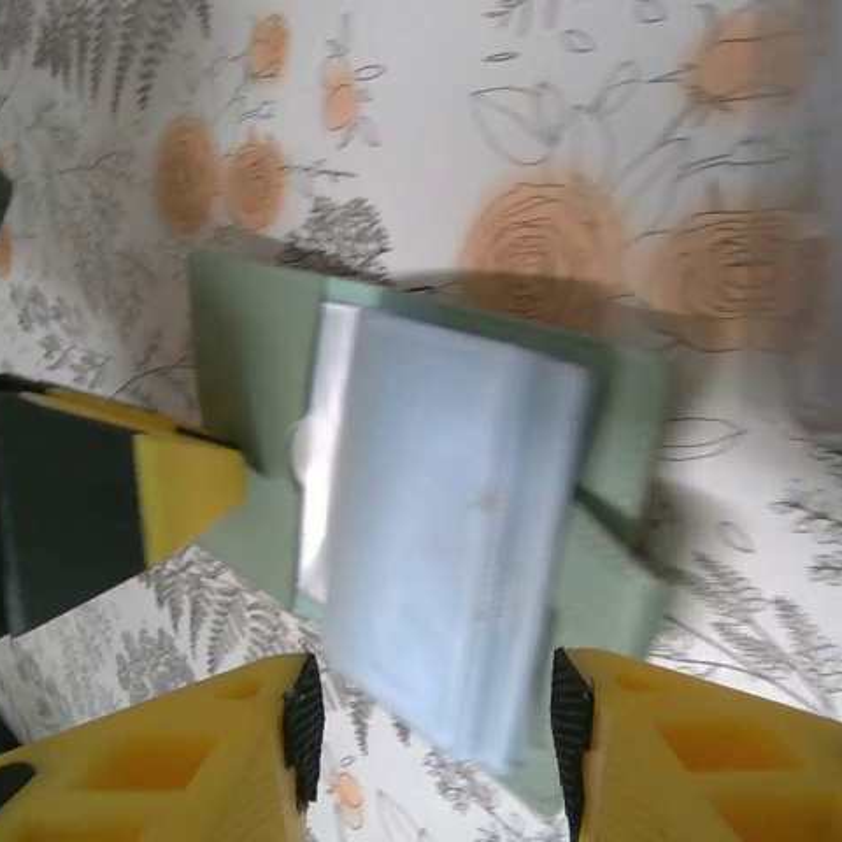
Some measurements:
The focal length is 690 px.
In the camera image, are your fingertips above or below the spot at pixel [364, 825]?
above
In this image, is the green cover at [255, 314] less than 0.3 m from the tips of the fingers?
yes
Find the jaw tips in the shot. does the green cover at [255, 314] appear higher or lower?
higher
